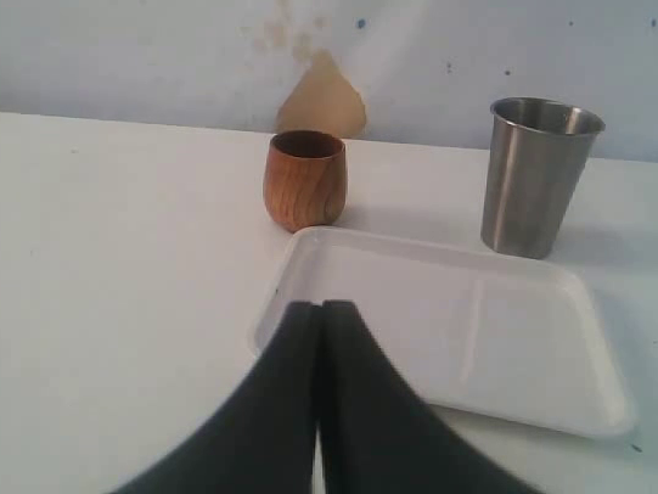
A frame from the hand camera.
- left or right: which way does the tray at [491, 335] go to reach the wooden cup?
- left
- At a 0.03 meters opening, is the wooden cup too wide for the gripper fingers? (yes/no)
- yes
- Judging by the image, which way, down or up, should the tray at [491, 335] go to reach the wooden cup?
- up
